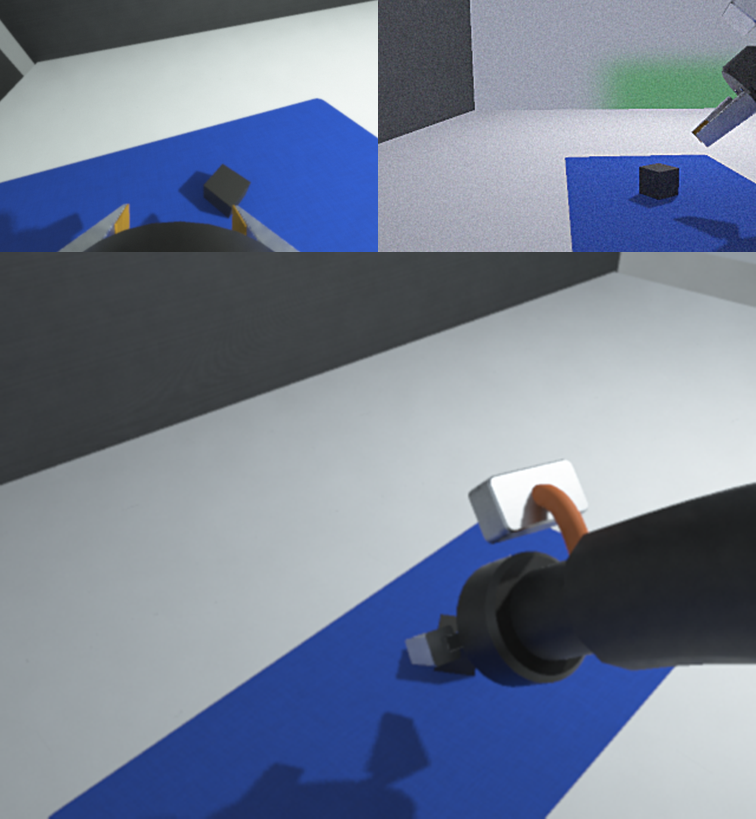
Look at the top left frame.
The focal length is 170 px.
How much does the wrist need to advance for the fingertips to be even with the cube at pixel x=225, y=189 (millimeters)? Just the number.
50
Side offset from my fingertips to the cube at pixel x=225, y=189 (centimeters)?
right 4.2
